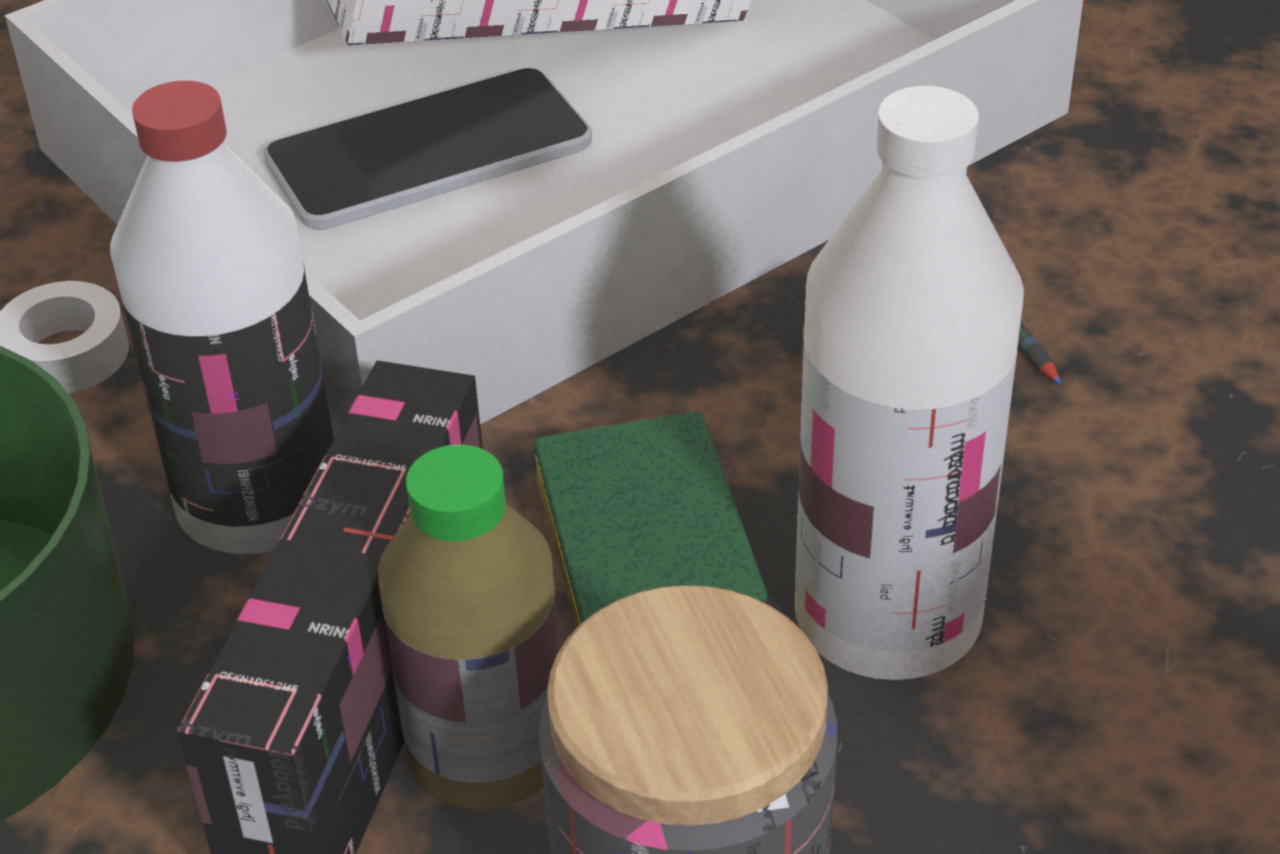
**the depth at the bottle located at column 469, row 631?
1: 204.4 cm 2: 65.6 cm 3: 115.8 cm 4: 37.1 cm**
2

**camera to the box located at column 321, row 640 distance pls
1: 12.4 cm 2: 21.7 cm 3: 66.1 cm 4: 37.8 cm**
3

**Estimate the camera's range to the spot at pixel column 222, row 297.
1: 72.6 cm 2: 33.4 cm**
1

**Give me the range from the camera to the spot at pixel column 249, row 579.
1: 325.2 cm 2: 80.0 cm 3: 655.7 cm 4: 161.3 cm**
2

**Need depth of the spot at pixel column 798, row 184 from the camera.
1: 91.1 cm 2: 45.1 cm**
1

